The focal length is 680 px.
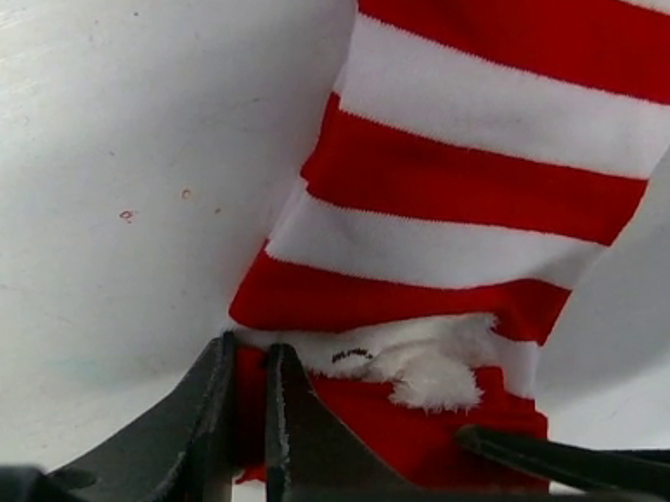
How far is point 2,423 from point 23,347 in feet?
0.072

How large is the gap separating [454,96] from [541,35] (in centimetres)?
2.0

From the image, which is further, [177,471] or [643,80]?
[643,80]

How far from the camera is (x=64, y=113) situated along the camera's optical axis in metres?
0.115

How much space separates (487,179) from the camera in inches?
5.73

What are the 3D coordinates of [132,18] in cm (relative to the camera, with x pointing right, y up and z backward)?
(-3.3, 3.8, -11.1)

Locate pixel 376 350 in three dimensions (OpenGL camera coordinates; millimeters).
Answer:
(10, -23, -159)

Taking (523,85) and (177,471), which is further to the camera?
(523,85)

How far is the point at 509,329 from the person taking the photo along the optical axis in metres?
0.168

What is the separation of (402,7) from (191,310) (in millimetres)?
74

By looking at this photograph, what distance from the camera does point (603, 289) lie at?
18.2 centimetres

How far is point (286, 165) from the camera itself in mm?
134

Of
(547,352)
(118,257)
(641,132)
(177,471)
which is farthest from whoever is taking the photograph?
(547,352)

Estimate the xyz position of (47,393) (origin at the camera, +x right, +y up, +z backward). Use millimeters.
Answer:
(-63, -31, -143)

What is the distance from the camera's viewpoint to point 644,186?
16.0cm

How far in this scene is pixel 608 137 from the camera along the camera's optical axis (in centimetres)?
15.1

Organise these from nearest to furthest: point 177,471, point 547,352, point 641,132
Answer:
point 177,471, point 641,132, point 547,352

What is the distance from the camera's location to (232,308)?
5.68 inches

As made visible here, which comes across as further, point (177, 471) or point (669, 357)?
point (669, 357)

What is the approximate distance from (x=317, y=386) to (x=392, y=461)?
0.077 ft

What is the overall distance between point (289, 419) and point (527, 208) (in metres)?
0.081

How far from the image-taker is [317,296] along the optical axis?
14.6cm

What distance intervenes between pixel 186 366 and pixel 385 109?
71 mm
